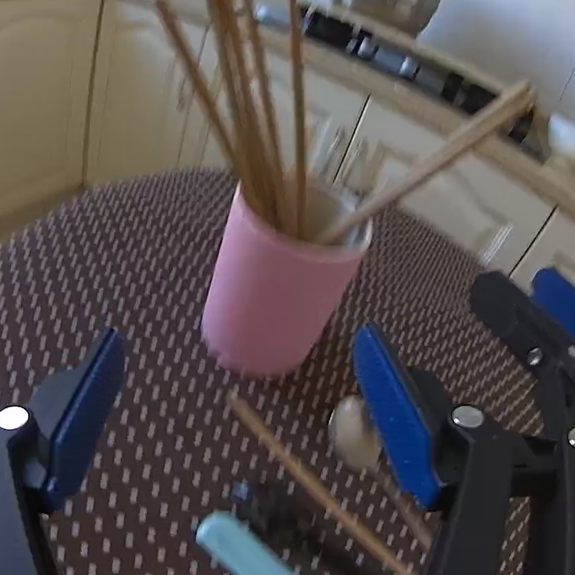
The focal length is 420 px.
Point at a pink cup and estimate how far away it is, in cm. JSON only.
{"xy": [276, 295], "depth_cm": 22.6}
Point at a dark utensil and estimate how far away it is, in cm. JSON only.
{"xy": [289, 515], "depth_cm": 19.1}
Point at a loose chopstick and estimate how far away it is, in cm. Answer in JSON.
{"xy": [317, 487], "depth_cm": 20.3}
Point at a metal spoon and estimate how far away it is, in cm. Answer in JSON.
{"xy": [355, 429], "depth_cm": 23.3}
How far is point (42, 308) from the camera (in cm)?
26.1
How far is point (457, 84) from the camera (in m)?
0.860
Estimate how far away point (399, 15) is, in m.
0.836
